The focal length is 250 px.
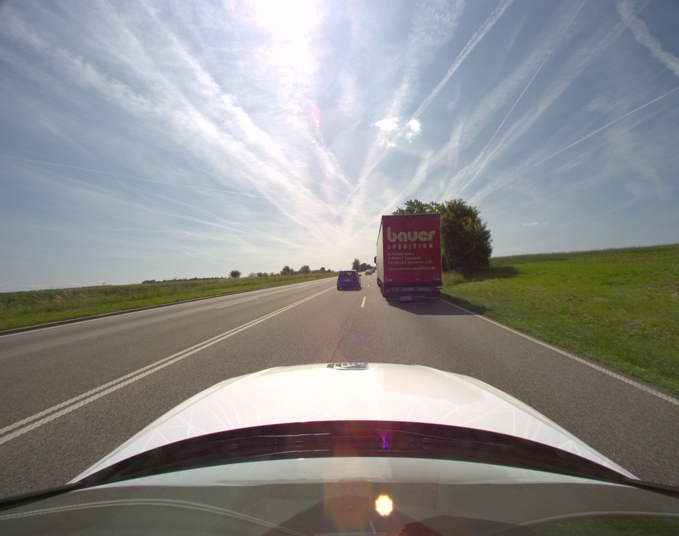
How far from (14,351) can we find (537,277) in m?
21.1

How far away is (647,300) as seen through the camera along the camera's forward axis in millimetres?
8522

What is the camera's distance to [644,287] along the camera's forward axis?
10379 millimetres

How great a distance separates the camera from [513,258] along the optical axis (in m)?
39.4

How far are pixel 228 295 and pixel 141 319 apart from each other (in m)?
8.87

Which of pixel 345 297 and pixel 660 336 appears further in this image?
pixel 345 297

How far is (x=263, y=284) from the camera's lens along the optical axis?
1085 inches

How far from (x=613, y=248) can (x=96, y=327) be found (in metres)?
54.8

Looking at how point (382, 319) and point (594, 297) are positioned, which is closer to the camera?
point (382, 319)

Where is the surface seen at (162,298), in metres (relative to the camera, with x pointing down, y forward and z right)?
(1.80, 14.52, -10.37)

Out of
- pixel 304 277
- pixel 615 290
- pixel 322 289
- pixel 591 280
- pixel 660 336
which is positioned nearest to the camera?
pixel 660 336

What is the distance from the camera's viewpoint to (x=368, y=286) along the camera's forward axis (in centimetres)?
2247

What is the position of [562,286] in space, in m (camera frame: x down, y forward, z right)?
(0.91, 11.89, 10.21)

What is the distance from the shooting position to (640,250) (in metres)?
31.5

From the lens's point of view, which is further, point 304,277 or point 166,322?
point 304,277

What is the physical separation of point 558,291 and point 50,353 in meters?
15.9

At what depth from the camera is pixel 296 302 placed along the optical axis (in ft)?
40.3

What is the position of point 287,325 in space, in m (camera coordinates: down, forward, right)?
(1.64, 7.19, -1.60)

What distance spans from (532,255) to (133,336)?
46991 millimetres

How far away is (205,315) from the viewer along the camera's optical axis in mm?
9331

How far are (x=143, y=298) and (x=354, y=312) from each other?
12.1m

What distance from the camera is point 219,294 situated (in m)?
17.3

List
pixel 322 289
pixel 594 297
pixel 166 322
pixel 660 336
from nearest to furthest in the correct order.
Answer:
1. pixel 660 336
2. pixel 166 322
3. pixel 594 297
4. pixel 322 289
